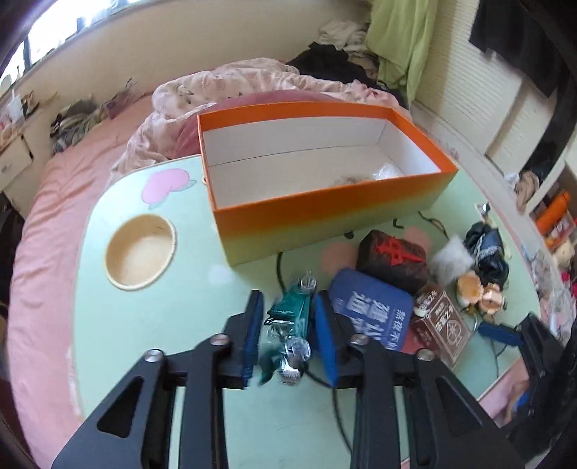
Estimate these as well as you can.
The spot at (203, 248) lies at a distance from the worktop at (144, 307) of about 65 mm.
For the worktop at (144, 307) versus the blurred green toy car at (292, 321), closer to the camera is the blurred green toy car.
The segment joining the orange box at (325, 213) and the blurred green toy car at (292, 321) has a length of 71 mm.
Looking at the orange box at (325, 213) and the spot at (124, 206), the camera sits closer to the orange box at (325, 213).
